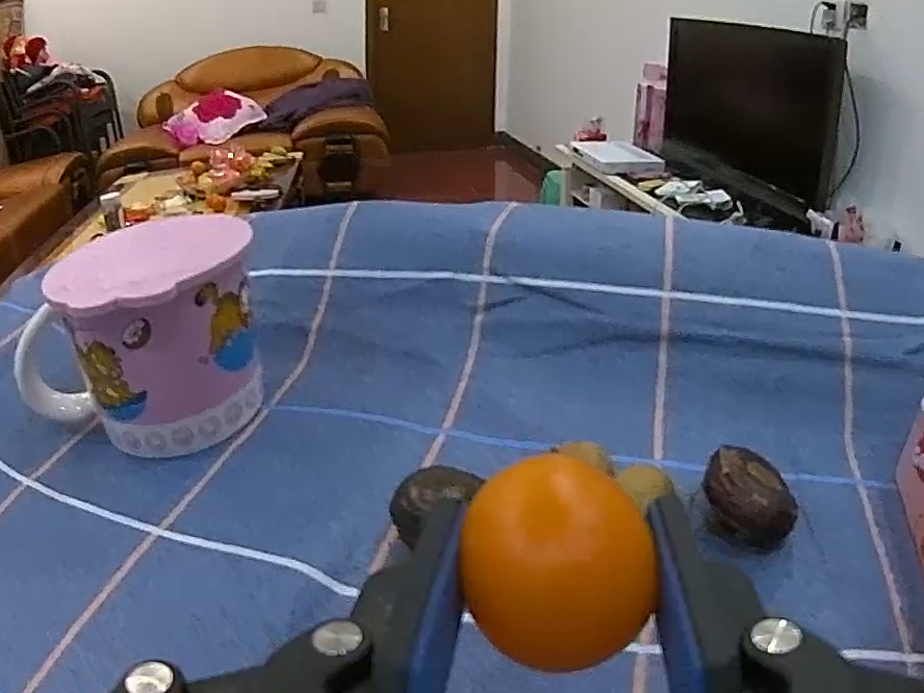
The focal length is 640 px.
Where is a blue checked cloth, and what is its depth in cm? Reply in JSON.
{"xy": [618, 328], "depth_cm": 30.3}
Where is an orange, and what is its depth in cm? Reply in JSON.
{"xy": [555, 544], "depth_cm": 9.8}
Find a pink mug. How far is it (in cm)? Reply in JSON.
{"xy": [156, 309], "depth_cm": 21.0}
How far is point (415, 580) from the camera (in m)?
0.091
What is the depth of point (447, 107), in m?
4.116
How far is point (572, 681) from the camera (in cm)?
16.9
